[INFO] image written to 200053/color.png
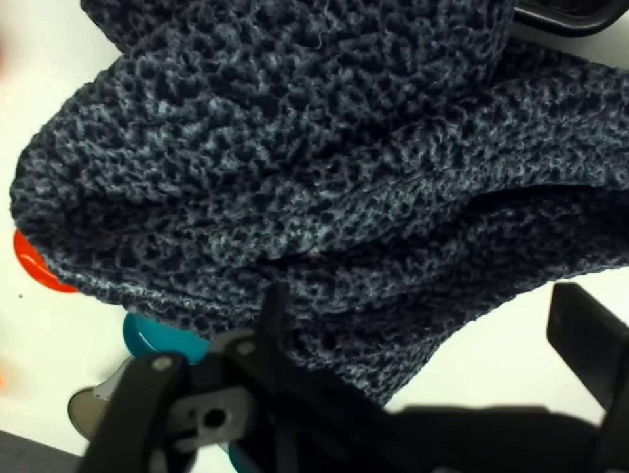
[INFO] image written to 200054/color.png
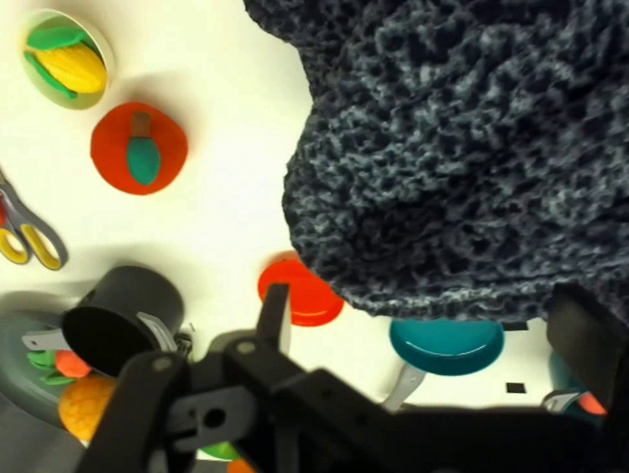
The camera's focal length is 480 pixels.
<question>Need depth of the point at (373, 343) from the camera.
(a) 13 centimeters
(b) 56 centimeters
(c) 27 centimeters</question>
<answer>b</answer>
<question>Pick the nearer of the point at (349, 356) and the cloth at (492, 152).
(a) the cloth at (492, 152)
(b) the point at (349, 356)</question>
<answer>a</answer>
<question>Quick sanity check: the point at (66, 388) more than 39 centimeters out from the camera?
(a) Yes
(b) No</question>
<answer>a</answer>
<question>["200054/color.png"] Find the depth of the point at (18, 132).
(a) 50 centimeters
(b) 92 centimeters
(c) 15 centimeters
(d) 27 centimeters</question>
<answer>a</answer>
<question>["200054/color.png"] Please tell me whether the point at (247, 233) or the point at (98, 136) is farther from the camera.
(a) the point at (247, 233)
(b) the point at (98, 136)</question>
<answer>a</answer>
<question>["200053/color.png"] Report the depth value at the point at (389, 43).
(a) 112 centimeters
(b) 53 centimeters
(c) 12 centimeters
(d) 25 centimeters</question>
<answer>d</answer>
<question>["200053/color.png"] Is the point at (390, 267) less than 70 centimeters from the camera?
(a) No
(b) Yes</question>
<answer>b</answer>
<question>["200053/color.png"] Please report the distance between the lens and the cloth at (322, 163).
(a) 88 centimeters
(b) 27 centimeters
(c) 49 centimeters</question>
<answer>b</answer>
